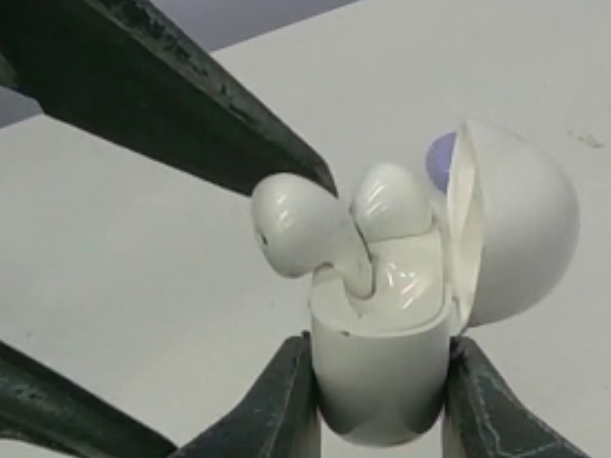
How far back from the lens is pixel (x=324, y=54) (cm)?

70.4 cm.

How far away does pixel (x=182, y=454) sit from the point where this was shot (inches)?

3.7 in.

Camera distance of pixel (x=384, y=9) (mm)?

737 mm.

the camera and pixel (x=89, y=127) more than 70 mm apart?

Yes.

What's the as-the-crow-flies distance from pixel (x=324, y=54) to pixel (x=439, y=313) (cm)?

60.7 cm.

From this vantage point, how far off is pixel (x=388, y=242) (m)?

0.134 m.

